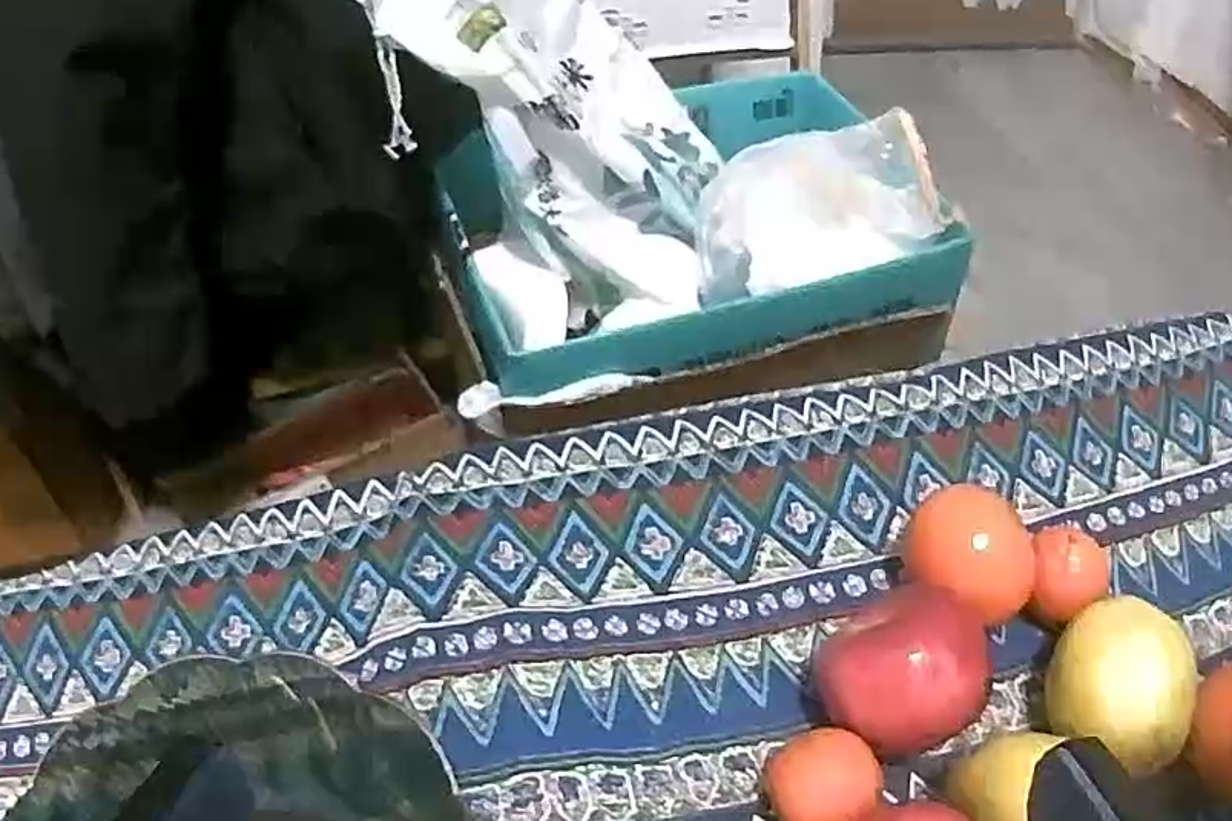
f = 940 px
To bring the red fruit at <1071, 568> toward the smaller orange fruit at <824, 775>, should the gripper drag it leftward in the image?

yes

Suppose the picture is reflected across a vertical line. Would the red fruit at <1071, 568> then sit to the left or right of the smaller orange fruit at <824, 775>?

left

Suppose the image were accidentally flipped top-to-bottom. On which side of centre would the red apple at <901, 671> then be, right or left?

right

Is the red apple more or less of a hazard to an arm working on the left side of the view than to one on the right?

less

